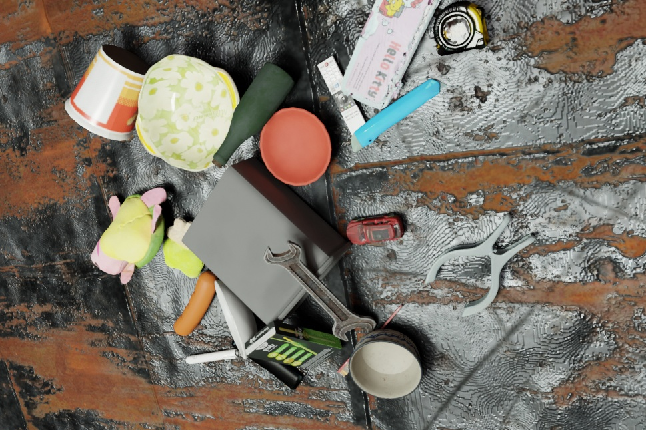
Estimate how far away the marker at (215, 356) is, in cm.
121.1
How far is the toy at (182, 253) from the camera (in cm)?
113.0
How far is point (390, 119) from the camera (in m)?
0.868
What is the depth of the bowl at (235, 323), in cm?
109.0
